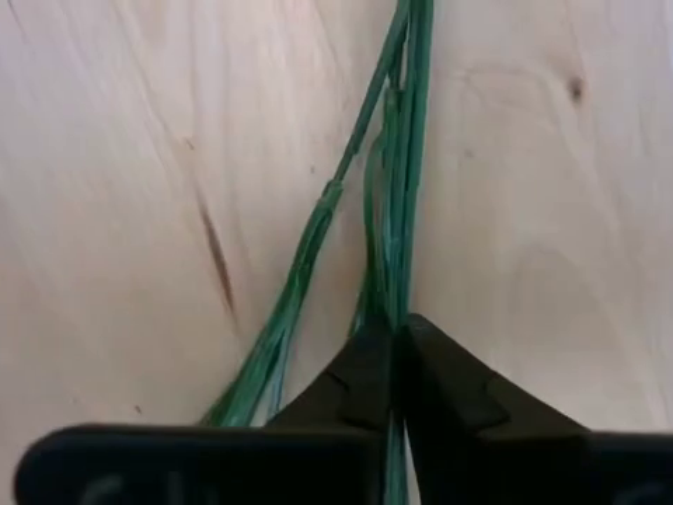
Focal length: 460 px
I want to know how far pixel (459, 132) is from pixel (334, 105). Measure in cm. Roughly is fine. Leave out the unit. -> 3
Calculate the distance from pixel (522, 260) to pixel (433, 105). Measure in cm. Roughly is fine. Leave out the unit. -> 4
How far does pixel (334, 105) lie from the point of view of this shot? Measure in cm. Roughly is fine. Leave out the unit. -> 10
